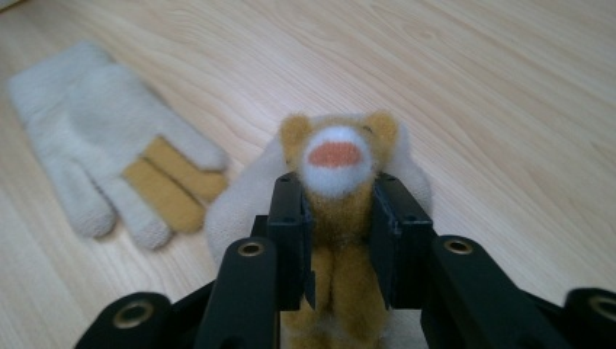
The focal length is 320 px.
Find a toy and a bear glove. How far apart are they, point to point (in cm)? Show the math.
Toy: at (339, 149), depth ≈ 8.6 cm
Bear glove: at (131, 163), depth ≈ 21.6 cm
Difference across the image ≈ 13.0 cm
Depth difference = 21.6 − 8.6 = 13.0 cm
Total distance = √(difference across the image² + depth difference²) = √(13.0² + 13.0²) = 18.4 cm
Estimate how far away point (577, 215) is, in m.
0.214
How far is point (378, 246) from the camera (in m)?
0.084
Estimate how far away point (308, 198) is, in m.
0.089
